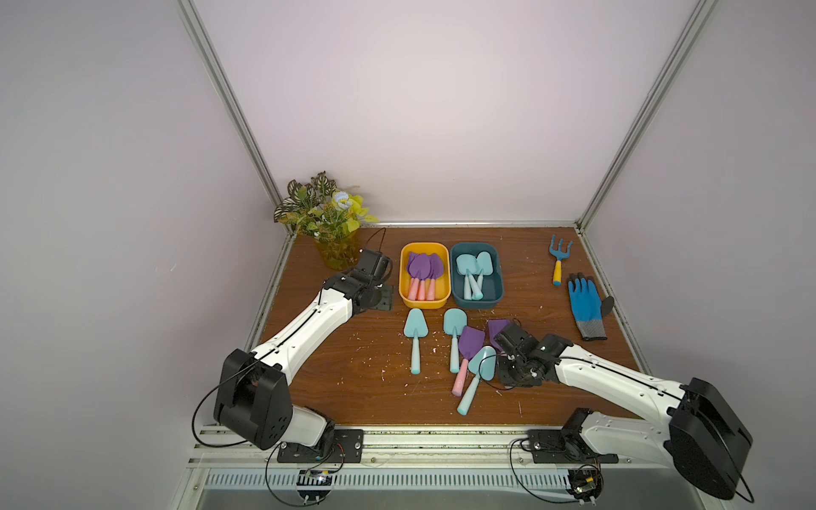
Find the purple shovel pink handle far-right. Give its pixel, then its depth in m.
(435, 264), 1.090 m
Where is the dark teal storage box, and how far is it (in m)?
(494, 288), 1.027 m
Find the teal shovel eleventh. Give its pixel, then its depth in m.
(484, 259), 1.089 m
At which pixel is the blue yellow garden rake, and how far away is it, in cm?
(559, 254), 112.7 cm
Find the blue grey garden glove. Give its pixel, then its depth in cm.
(590, 309), 97.9 cm
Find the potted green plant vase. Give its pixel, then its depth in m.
(334, 218), 0.990 m
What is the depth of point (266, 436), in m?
0.424
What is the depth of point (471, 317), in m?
0.972
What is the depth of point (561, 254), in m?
1.132
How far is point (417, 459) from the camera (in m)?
0.740
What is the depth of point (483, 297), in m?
0.962
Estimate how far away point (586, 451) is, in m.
0.643
